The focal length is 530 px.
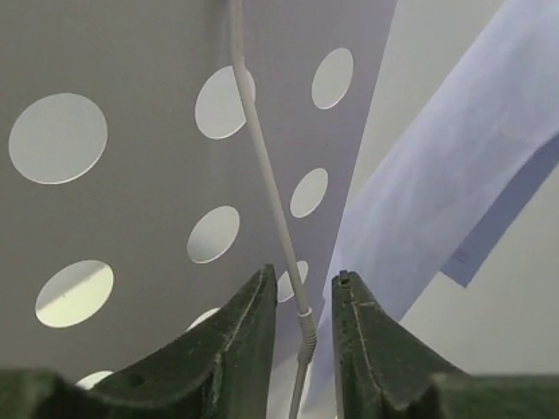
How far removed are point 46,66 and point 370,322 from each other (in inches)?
3.07

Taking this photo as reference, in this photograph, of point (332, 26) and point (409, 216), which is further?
point (409, 216)

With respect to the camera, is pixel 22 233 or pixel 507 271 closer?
pixel 22 233

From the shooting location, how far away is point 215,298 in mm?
177

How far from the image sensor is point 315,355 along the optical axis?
0.216 meters

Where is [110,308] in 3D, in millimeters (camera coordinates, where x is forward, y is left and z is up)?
(145, 45, -27)

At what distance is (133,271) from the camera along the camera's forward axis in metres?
0.145

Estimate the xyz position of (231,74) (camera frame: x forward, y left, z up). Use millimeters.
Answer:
(136, 12, 34)

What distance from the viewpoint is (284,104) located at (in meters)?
0.154

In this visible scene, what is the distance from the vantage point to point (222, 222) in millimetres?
160

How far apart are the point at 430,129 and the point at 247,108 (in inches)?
3.15

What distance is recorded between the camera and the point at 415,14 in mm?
548

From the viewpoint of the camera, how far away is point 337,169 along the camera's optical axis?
0.631 feet

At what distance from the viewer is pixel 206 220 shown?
0.508 feet

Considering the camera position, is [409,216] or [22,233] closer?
[22,233]

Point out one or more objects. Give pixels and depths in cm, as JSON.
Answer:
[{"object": "plate", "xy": [139, 63], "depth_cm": 11.6}]

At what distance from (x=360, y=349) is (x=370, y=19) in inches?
4.48

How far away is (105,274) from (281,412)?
0.386 ft
